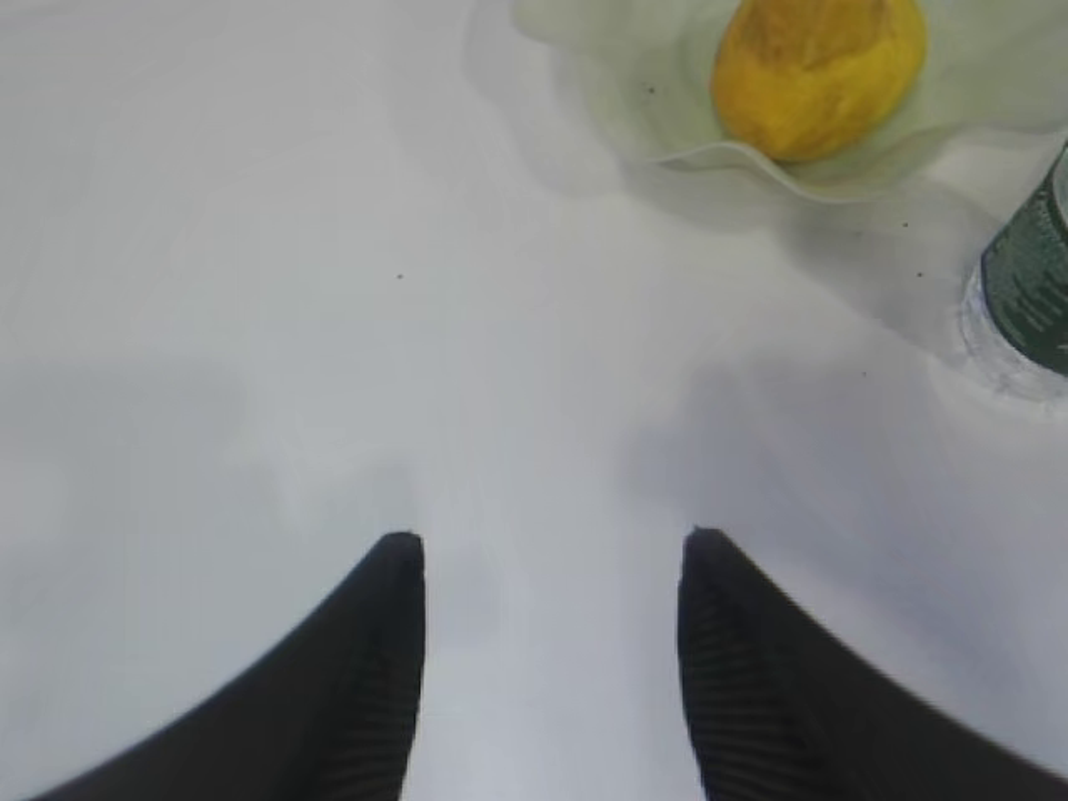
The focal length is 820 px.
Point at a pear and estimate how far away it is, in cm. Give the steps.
Position in the image: (818, 69)
Endpoints: (711, 81), (913, 81)
Size in pixels = 913 - 711 = 202 px
Real size ≈ 6.9 cm
Distance = focal length × real size / size in pixels = 820 × 6.9 / 202 = 28.0 cm
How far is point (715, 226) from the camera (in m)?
0.321
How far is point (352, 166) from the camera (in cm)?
35.6
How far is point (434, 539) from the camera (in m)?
0.288
